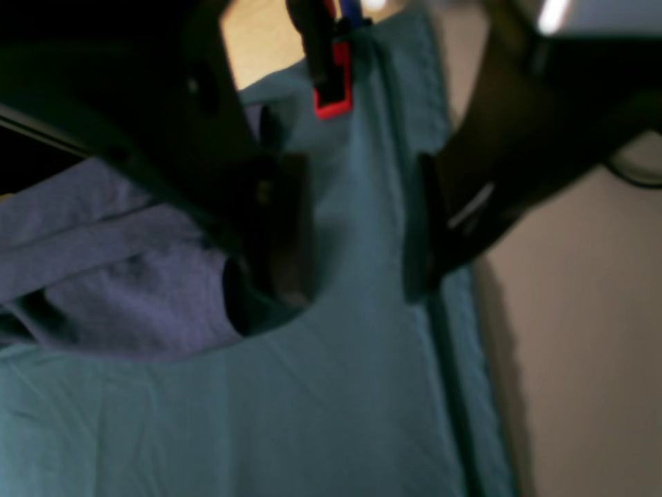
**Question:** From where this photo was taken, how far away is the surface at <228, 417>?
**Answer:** About 10.1 in

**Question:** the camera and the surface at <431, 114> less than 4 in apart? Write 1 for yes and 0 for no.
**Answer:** 0

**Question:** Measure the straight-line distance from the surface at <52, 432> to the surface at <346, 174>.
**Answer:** About 13.0 in

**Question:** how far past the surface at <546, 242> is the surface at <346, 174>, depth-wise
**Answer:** About 2.5 in

